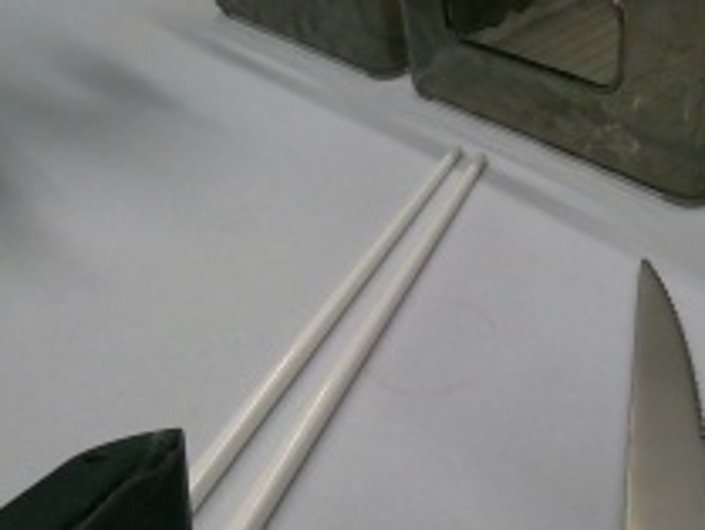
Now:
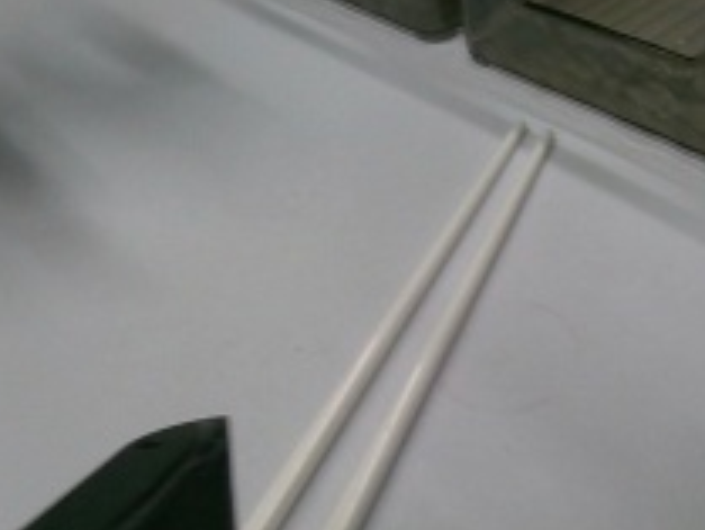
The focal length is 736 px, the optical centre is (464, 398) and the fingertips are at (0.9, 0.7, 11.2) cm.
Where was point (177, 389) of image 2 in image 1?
[119, 379]
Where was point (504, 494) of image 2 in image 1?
[417, 465]
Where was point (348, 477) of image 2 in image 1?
[273, 452]
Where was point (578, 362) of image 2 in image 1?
[495, 350]
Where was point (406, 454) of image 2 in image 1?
[329, 431]
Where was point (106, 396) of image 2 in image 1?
[50, 383]
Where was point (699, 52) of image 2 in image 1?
[609, 81]
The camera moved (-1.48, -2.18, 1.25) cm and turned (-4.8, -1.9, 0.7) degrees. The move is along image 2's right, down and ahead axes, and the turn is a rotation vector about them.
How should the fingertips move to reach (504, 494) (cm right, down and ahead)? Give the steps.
Match in image 1: (417, 465)
Lens distortion: small
With the camera's turn undone = (417, 465) rotated by (4.8, 1.9, -0.7) degrees = (442, 404)
Shift in y = 404 - 494 = -90 px
Pixels from centre = 404 - 398 = 6 px
Depth = (focal length * move down - pixels from centre * move ahead) / shift = (736 * (-2.18) - 6 * 1.25) / (-90) = (-1604.48 - 7.5) / (-90) = -1611.98 / (-90) = 17.9 cm
Right of the camera = (x - centre x) * depth / focal length = (504 - 464) * 17.9 / 736 = 1.0 cm
Down from the camera = (y - centre y) * depth / focal length = (494 - 398) * 17.9 / 736 = 2.3 cm
Offset = (right, down, depth) - fingertips = (1.0, 2.3, 17.9) - (0.9, 0.7, 11.2) = (0.1, 1.6, 6.7) cm
If I closed now, would that point be between the fingertips? no
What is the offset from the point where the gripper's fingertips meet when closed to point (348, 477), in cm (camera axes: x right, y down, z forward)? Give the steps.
Match in image 1: (273, 452)
Lens distortion: small
With the camera's turn undone = (273, 452) rotated by (4.8, 1.9, -0.7) degrees = (300, 392)
Shift in y = 392 - 477 = -85 px
Pixels from centre = 392 - 398 = -6 px
Depth = (focal length * move down - pixels from centre * move ahead) / shift = (736 * (-2.18) - (-6) * 1.25) / (-85) = (-1604.48 - (-7.5)) / (-85) = -1596.98 / (-85) = 18.8 cm
Right of the camera = (x - centre x) * depth / focal length = (348 - 464) * 18.8 / 736 = -3.0 cm
Down from the camera = (y - centre y) * depth / focal length = (477 - 398) * 18.8 / 736 = 2.0 cm
Offset = (right, down, depth) - fingertips = (-3.0, 2.0, 18.8) - (0.9, 0.7, 11.2) = (-3.9, 1.3, 7.6) cm
If I closed now, would that point be between the fingertips? no
